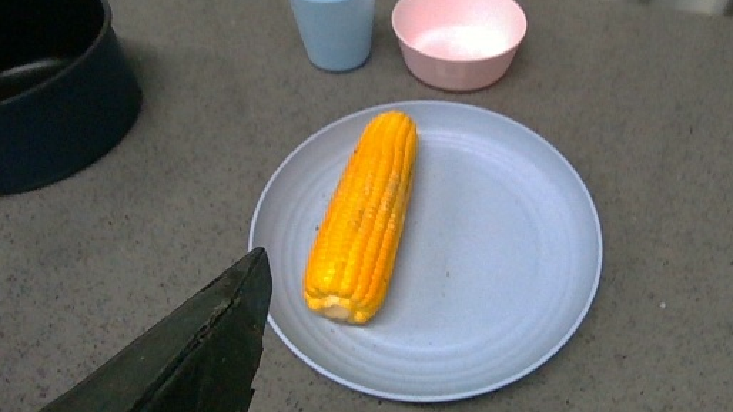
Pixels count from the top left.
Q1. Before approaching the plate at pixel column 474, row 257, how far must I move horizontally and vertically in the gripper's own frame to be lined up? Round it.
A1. 1 centimeter to the right / 19 centimeters down

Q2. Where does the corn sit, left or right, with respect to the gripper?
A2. left

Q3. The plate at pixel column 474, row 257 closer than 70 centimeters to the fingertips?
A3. yes

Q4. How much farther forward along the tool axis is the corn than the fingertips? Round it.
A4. 20 centimeters

